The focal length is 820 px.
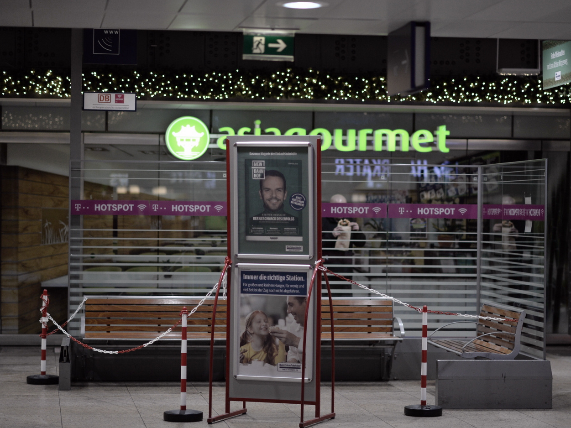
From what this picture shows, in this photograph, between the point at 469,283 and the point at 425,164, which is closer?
the point at 469,283

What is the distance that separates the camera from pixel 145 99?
12.6 metres

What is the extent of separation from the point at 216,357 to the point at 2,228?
4995 millimetres

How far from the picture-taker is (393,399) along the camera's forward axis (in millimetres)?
8921

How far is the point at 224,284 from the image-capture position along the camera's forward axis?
10.8m

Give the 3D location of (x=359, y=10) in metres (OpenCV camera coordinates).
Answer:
(0.71, -1.95, 7.83)

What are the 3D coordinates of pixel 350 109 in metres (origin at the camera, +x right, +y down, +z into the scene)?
(1.03, -1.67, 12.99)

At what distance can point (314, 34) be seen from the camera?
1301cm

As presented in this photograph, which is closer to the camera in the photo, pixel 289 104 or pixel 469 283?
pixel 469 283

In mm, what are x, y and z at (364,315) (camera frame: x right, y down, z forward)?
(976, 1262, 10152)

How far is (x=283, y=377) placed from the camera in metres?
7.63

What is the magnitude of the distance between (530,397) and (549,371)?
33cm

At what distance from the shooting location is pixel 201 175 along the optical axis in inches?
462

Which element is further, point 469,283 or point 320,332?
point 469,283

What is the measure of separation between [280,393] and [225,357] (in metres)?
0.99

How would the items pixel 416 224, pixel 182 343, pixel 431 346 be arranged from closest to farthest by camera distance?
pixel 182 343 < pixel 431 346 < pixel 416 224

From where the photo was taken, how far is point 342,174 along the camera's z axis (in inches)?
477

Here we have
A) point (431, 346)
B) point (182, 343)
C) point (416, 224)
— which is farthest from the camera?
point (416, 224)

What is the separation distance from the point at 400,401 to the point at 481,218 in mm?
3066

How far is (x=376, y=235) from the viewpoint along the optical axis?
1225cm

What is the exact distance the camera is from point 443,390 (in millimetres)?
8220

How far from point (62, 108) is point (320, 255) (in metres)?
6.87

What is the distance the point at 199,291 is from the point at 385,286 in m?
2.50
